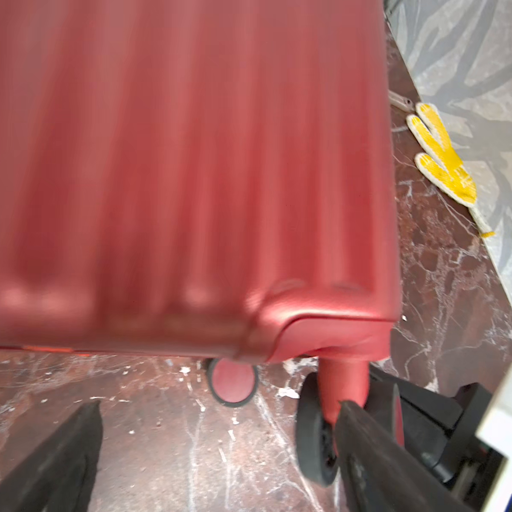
I need to point straight at the suitcase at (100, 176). How much left/right, how much up/down in cm?
4.7 centimetres to the left; 6.2 centimetres up
Along the line the hand is pointing, how far ahead of the fingertips does the suitcase lie in cm?
5.6 centimetres
